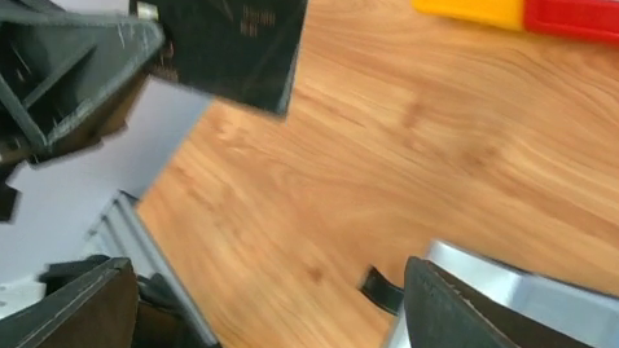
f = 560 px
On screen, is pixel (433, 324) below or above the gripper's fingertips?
below
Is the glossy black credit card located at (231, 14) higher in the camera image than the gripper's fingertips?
yes
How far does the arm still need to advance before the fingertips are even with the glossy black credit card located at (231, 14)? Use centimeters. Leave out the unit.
11.8
